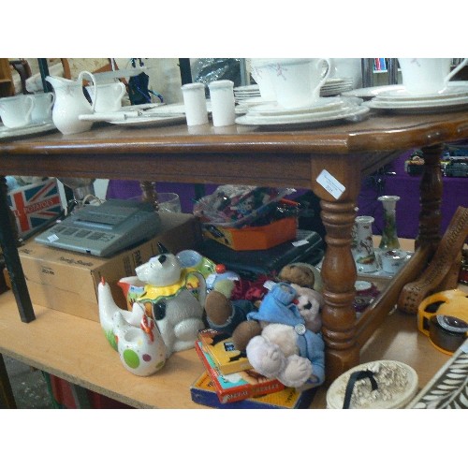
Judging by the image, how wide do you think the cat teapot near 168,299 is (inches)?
7.3 inches
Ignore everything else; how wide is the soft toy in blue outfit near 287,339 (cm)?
12.3 centimetres
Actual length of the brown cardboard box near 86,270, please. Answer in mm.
399 millimetres
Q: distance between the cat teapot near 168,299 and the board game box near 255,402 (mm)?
299 millimetres
